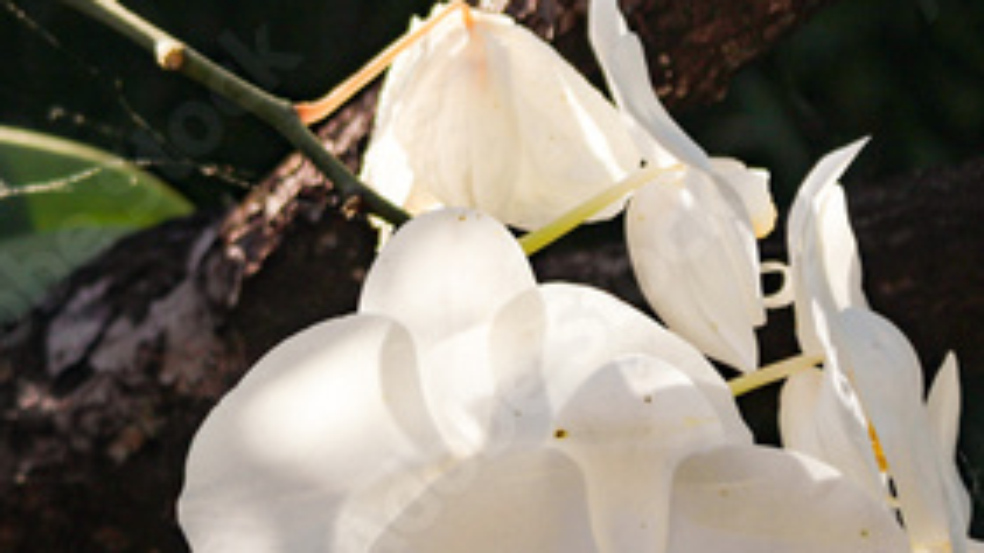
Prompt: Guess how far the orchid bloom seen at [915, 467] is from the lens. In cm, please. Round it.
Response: 47 centimetres

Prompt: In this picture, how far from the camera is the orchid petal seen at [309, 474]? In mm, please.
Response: 469 millimetres

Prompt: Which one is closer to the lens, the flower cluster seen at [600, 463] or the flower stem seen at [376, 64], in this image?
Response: the flower cluster

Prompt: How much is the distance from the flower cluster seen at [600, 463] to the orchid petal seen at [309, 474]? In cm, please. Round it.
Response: 5 centimetres

